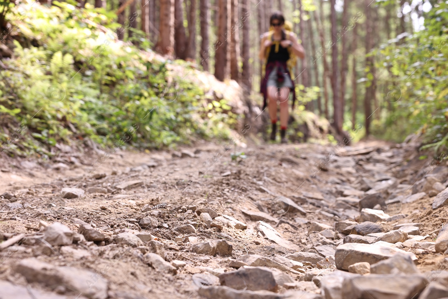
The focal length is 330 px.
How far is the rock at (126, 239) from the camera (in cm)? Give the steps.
Edges: (115, 236), (142, 242)
Actual size ~ 15.6 cm
Size in pixels = sqrt((142 - 115)**2 + (242 - 236)**2) = 28 px
Depth = focal length * actual size / size in pixels = 330 * 15.6 / 28 = 183.9 cm
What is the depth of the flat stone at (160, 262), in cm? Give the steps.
Edges: (143, 255), (176, 273)
Actual size ~ 19.5 cm
Size in pixels = sqrt((176 - 143)**2 + (273 - 255)**2) = 38 px
Depth = focal length * actual size / size in pixels = 330 * 19.5 / 38 = 169.3 cm
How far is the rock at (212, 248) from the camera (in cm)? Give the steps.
Edges: (191, 247), (232, 247)
Actual size ~ 25.9 cm
Size in pixels = 232 - 191 = 41 px
Depth = focal length * actual size / size in pixels = 330 * 25.9 / 41 = 208.5 cm
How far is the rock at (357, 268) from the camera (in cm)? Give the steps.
Edges: (348, 268), (370, 268)
Actual size ~ 11.6 cm
Size in pixels = 370 - 348 = 22 px
Depth = focal length * actual size / size in pixels = 330 * 11.6 / 22 = 174.0 cm
